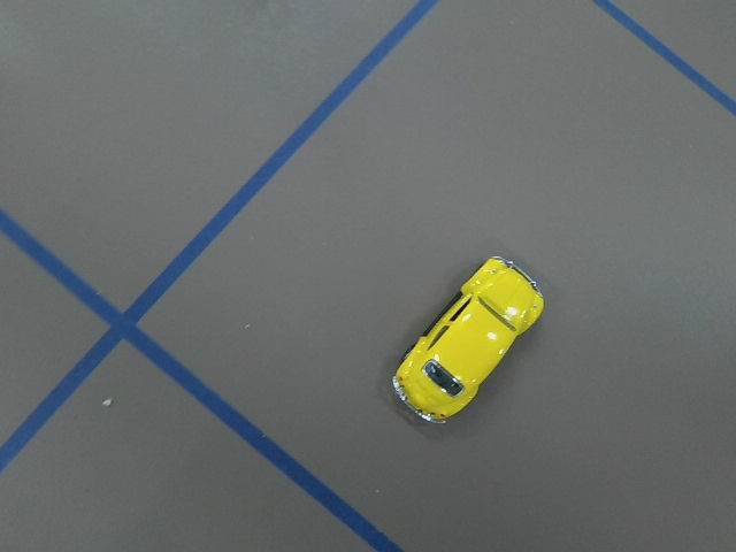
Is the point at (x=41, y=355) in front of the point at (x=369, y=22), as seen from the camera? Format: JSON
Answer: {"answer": true}
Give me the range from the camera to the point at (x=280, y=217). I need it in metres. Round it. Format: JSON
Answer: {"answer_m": 0.35}
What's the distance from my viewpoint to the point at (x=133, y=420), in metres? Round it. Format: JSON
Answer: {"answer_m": 0.32}
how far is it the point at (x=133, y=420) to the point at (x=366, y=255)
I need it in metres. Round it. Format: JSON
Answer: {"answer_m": 0.17}
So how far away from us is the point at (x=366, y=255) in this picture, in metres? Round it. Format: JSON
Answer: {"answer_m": 0.35}
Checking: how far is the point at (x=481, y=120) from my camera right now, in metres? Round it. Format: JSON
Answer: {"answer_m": 0.37}
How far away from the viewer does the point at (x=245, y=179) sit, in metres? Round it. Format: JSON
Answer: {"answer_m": 0.35}
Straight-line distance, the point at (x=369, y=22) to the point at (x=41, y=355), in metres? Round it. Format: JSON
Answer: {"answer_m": 0.31}
